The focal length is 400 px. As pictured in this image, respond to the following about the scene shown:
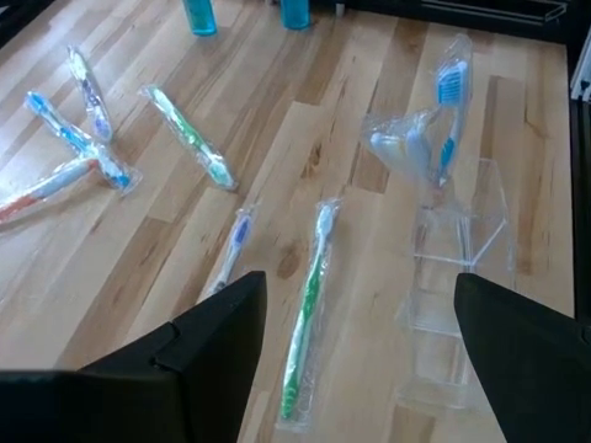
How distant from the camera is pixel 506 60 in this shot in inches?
19.73

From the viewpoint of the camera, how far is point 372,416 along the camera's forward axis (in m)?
0.298

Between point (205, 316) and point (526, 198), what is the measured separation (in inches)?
15.93

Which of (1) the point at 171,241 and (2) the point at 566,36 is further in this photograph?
(2) the point at 566,36

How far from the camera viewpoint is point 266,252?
1.237 ft

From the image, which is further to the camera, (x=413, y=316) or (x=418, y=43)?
(x=418, y=43)

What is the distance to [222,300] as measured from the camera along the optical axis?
8.6cm

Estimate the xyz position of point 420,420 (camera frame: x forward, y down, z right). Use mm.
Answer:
(294, 151, 95)

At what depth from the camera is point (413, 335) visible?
328 mm

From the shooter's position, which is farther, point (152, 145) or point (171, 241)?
point (152, 145)

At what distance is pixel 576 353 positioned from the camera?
59 millimetres

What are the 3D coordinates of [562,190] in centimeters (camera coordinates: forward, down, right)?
(39.3, -3.3, 27.7)

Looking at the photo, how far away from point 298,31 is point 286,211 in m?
0.298

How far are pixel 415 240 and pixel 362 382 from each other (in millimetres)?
140

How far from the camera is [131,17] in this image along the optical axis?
1.931 feet

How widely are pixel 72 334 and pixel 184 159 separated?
20.0cm

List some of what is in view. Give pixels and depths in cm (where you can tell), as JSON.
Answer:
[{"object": "green toothbrush", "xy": [309, 313], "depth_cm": 33.7}, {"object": "clear holder", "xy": [450, 266]}]

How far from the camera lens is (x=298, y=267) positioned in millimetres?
367
